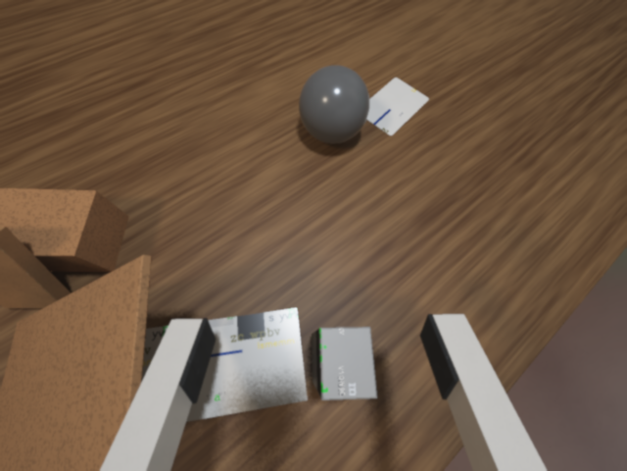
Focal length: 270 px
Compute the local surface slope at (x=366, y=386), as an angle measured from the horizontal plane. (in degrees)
Approximately 0 degrees
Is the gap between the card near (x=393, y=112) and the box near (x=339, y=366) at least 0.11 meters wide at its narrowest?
Yes
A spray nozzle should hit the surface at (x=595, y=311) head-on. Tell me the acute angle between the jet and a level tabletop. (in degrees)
Approximately 0 degrees
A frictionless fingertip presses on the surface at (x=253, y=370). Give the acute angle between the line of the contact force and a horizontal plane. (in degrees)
Approximately 90 degrees
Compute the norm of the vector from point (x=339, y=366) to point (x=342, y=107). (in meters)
Approximately 0.22 meters
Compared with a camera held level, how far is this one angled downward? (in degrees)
Approximately 68 degrees
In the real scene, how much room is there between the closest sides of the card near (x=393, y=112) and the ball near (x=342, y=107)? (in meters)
Approximately 0.02 meters
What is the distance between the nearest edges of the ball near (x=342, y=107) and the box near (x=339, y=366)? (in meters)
Approximately 0.18 meters
